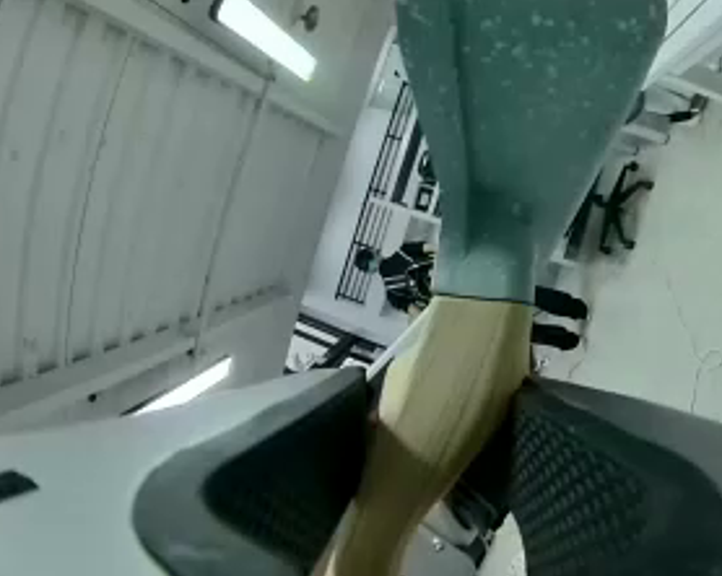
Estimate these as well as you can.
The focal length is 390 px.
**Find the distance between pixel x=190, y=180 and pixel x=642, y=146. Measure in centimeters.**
I'd say 318.4 centimeters.

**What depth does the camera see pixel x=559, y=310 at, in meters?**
2.712 meters.

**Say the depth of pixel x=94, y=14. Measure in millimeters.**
1451 millimeters, roughly.

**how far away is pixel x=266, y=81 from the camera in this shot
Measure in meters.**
Depth: 2.614 meters.

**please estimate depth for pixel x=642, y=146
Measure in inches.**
About 83.4 inches from the camera.

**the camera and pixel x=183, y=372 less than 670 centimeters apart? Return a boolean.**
True

